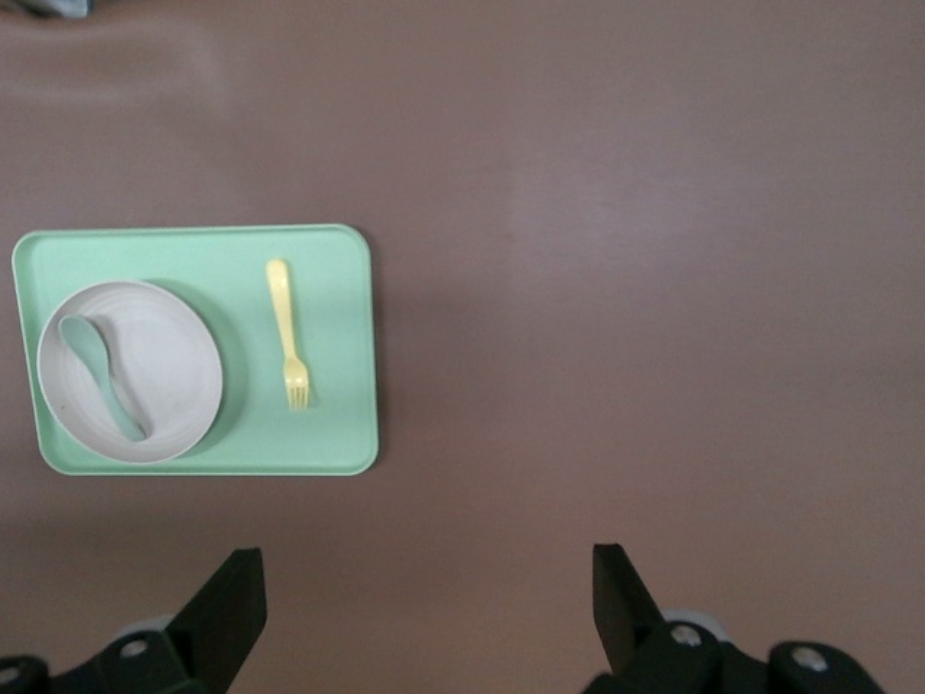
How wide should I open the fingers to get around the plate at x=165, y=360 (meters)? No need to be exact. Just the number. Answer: 0.19
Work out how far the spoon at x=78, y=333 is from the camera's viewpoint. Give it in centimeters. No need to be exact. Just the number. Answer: 58
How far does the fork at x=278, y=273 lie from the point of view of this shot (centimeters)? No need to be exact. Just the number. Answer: 57
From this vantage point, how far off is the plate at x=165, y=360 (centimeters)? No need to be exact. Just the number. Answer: 60
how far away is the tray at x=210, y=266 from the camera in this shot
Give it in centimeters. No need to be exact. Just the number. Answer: 58
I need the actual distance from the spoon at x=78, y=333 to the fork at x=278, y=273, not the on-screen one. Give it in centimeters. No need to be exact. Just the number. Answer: 22
